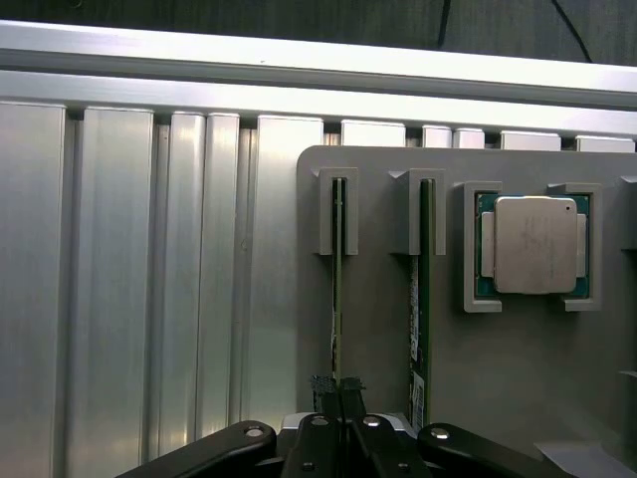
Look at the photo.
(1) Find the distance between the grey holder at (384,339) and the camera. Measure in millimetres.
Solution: 180 millimetres.
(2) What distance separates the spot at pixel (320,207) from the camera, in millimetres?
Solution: 161 millimetres.
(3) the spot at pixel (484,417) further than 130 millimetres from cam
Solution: Yes.
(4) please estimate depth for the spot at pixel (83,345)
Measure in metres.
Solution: 0.179 metres.
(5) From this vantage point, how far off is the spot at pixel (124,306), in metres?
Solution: 0.180 metres.
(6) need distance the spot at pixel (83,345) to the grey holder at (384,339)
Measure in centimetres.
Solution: 13.9 centimetres.
